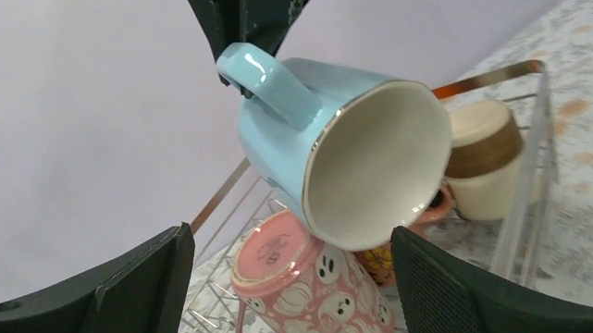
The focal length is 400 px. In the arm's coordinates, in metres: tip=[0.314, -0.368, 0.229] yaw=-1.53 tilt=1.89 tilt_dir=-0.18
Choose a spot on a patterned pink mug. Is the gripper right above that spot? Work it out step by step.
Patterned pink mug: pixel (309, 301)
Spot straight below the gripper: below the image
Gap right in the image ≈ -0.050 m
Gap up in the image ≈ 0.076 m
Image right, in the arm's axes = (cos(yaw), sin(yaw)) = (cos(-1.53), sin(-1.53)) = (0.041, -0.999)
Image up, in the arm's axes = (-sin(yaw), cos(yaw)) = (0.999, 0.041)
Move = gap right * image right + gap up * image up = -0.050 * (0.041, -0.999) + 0.076 * (0.999, 0.041) = (0.074, 0.053) m
Goal = tip + move = (0.314, -0.368) + (0.074, 0.053) = (0.388, -0.315) m
Length of the move = sqrt(0.074^2 + 0.053^2) = 0.091 m
Lined up (within 0.02 m)? 0.091 >= 0.02, so no
